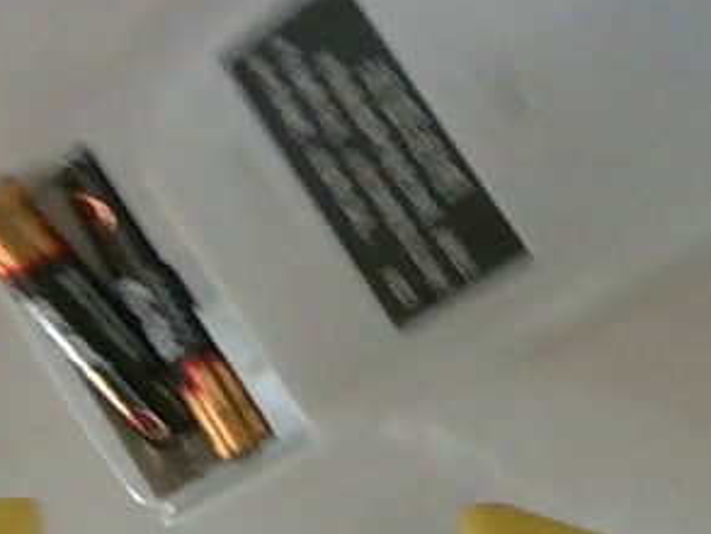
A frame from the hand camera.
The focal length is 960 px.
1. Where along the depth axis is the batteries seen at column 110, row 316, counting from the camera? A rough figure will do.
~12 cm.
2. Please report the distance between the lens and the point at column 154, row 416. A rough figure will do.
~13 cm.
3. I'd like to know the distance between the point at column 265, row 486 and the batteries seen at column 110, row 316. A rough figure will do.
~4 cm.
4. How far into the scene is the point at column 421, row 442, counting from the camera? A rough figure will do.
~13 cm.
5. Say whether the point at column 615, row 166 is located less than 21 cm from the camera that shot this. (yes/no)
Yes.
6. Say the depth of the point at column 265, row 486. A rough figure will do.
~14 cm.
